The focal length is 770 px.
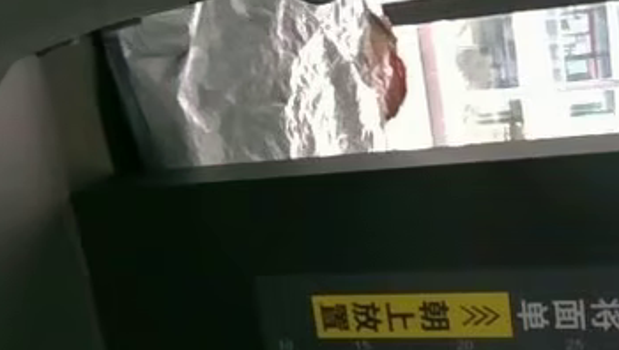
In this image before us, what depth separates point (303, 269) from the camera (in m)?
0.331

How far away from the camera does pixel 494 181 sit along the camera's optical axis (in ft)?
0.942

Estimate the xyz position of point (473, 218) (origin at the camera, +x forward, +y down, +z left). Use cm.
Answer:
(29.4, 1.7, -6.5)

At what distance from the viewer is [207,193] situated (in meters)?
0.342

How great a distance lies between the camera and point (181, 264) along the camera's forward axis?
355 millimetres

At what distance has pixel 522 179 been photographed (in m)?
0.283

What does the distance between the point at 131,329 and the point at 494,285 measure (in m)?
0.174

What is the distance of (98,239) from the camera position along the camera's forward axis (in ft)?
1.211

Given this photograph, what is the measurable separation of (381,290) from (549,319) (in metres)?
0.070

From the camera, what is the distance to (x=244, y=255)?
34.1 cm

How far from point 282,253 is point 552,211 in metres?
0.117

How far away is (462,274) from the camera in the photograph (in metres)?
0.301

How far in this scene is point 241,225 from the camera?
0.339m

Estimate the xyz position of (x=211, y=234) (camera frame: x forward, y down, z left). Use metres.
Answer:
(0.346, 0.025, 0.041)

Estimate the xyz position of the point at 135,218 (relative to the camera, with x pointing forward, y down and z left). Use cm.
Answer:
(36.0, 1.9, 7.6)
